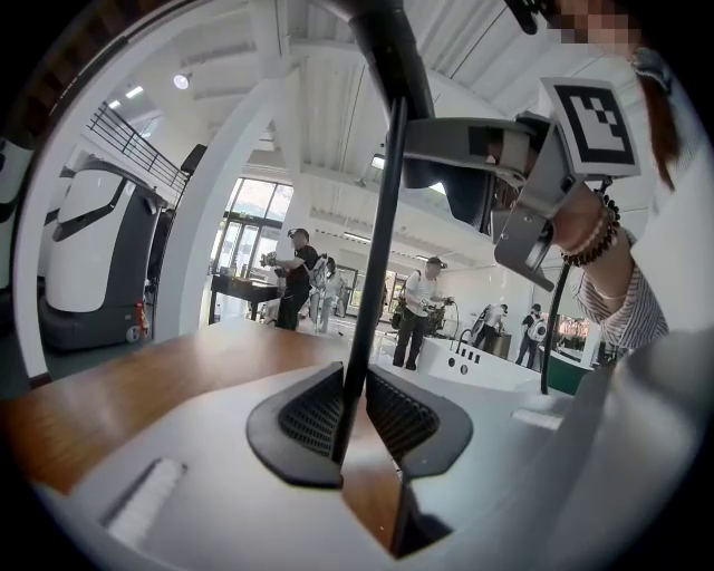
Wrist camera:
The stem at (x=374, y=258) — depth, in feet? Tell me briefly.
I'd estimate 0.3 ft.
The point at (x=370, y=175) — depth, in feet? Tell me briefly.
I'd estimate 8.4 ft.
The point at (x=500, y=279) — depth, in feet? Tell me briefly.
I'd estimate 13.2 ft.
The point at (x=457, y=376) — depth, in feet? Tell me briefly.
I'd estimate 5.0 ft.
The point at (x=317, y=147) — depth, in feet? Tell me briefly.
I'd estimate 6.7 ft.
